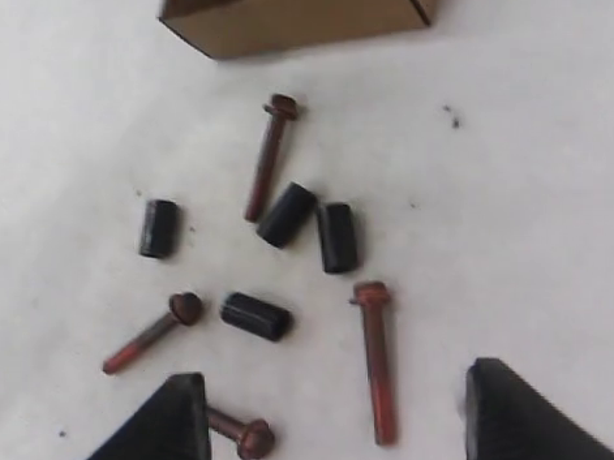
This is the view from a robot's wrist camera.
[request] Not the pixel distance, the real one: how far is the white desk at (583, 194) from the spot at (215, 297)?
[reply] 0.201m.
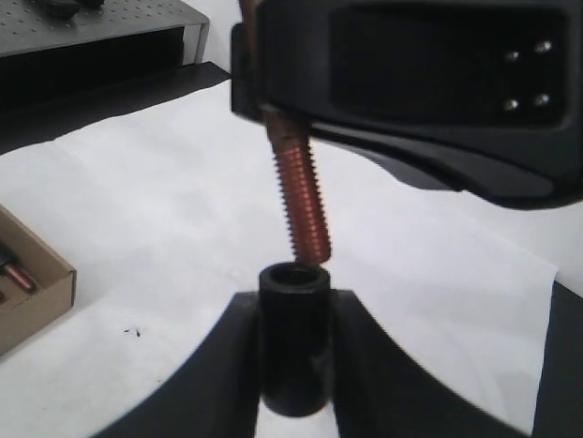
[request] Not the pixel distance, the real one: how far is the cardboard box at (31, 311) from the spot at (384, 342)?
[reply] 0.330m.
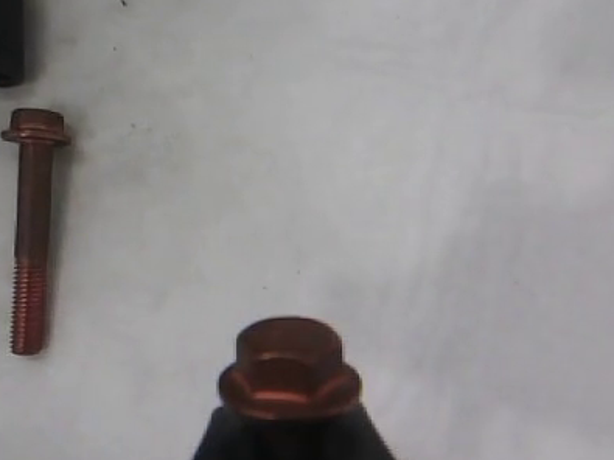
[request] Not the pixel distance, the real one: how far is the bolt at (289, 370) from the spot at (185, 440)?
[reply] 0.149m.
